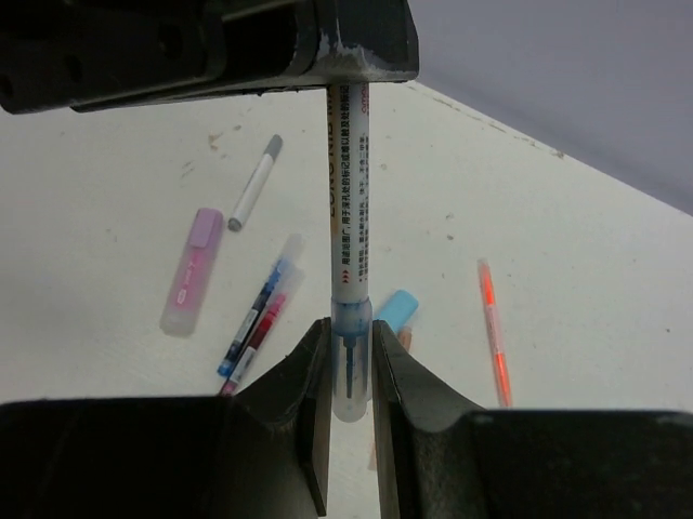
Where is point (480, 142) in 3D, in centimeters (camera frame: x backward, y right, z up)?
(-52.2, 15.4, 15.3)

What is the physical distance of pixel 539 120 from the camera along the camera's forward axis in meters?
0.549

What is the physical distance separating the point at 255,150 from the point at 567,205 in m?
0.364

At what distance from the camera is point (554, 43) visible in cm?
47.3

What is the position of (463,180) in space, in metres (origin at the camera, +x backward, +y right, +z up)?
(-0.486, 0.124, 0.099)

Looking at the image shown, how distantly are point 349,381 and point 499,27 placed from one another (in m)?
0.495

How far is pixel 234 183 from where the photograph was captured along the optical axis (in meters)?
0.422

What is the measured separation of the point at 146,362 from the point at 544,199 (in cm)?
44.6

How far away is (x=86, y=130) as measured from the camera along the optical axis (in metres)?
0.417

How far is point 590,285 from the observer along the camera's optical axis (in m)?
0.450

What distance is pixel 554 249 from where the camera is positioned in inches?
18.29

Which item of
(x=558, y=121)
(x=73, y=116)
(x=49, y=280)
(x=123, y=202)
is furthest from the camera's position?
(x=558, y=121)

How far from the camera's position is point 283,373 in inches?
3.99

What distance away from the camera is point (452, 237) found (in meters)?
0.444

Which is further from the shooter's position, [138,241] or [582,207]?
[582,207]

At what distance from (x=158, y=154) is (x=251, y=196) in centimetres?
10.6

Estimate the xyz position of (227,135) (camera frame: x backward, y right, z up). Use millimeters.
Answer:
(-449, -135, 138)

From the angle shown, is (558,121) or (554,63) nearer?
(554,63)

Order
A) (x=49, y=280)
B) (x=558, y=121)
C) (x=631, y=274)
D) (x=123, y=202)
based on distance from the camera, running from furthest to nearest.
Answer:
(x=558, y=121) > (x=631, y=274) > (x=123, y=202) > (x=49, y=280)

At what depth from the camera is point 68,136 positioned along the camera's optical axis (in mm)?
410

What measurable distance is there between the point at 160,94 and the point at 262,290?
32.4 centimetres

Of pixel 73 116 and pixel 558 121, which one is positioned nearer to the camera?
pixel 73 116

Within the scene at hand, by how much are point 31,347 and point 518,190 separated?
0.493m
